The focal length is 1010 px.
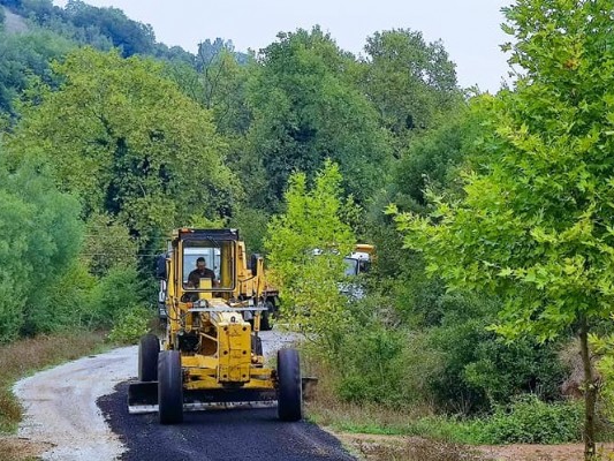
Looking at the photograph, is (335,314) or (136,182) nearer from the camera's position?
(335,314)

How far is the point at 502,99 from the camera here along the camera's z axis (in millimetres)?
10879

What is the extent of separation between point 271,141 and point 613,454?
51.8 metres

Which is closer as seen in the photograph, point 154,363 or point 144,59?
point 154,363

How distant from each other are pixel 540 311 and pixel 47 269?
97.4 ft

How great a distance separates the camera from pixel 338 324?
2330 cm

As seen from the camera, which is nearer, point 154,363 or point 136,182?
point 154,363

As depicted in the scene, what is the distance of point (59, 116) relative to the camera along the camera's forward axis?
49.8 m

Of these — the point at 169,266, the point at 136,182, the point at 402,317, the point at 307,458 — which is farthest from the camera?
the point at 136,182

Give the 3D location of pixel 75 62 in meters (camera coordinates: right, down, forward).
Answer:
(-11.88, -8.60, 52.01)

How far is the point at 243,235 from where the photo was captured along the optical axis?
47355 millimetres

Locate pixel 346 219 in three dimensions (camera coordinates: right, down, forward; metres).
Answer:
(1.65, -0.46, 42.35)

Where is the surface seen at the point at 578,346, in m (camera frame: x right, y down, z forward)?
(5.39, 2.29, 19.87)

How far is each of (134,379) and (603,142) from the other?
1699cm

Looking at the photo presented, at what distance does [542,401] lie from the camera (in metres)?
18.7

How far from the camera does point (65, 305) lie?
40.8 m

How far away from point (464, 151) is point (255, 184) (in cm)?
2442

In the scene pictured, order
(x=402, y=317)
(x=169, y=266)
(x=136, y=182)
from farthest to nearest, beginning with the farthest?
(x=136, y=182) > (x=402, y=317) > (x=169, y=266)

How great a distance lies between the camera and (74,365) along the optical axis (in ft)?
97.0

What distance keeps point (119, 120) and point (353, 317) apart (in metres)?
28.7

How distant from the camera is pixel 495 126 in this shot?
1047 cm

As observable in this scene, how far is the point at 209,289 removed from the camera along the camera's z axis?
1953 centimetres

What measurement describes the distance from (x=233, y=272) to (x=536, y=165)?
34.7 feet
